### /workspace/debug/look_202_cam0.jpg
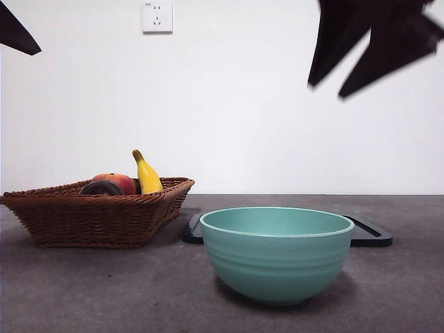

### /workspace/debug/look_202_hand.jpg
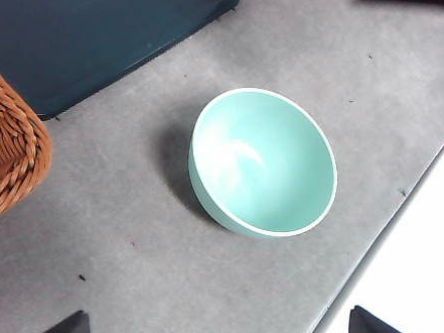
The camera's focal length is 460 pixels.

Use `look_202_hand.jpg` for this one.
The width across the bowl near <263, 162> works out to 4.7 inches.
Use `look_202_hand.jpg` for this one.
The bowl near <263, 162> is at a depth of 15.7 inches.
